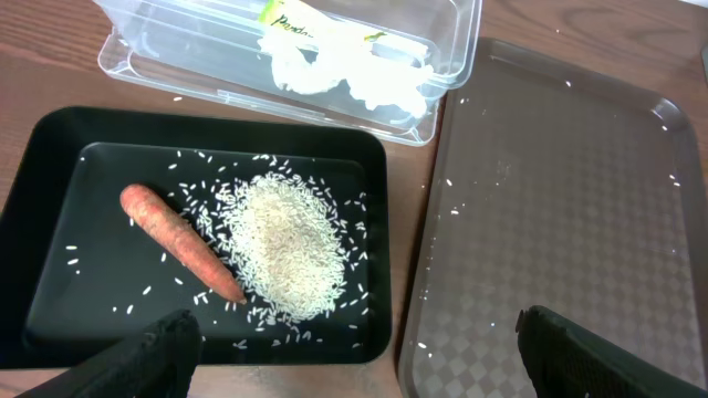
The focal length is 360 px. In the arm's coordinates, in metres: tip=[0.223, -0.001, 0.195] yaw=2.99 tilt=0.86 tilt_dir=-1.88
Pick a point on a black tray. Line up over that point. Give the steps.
Black tray: at (44, 188)
Spot straight below the gripper: (307, 340)
Offset right in the picture ≈ -0.207 m
Offset up in the picture ≈ 0.105 m
Picture right, in the arm's axes = (cos(yaw), sin(yaw)) = (cos(2.99), sin(2.99)) = (-0.989, 0.151)
Picture up, in the arm's axes = (-sin(yaw), cos(yaw)) = (-0.151, -0.989)
Move = offset right × picture right + offset up × picture up = -0.207 × (-0.989, 0.151) + 0.105 × (-0.151, -0.989) = (0.189, -0.135) m
Goal = tip + move = (0.223, -0.001) + (0.189, -0.135) = (0.412, -0.136) m
Distance to move = √(0.189² + (-0.135)²) = 0.232 m
Already lined up (within 0.02 m)? 0.232 ≥ 0.02, so no
